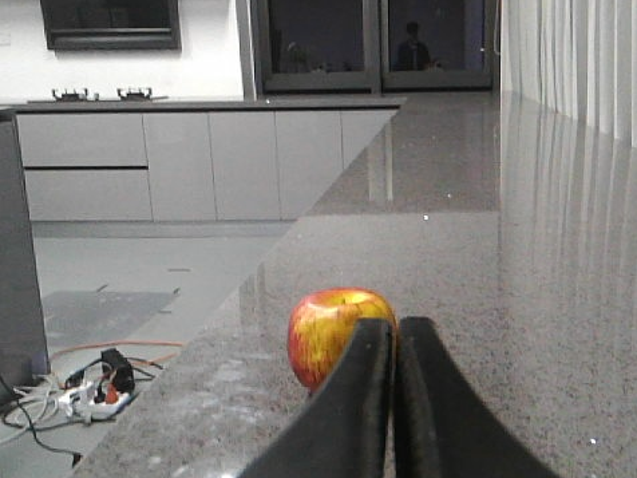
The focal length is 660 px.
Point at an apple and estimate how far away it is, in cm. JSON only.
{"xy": [323, 319], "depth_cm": 41.1}
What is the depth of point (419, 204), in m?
1.01
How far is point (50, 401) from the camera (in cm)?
218.6
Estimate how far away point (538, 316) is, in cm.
56.1
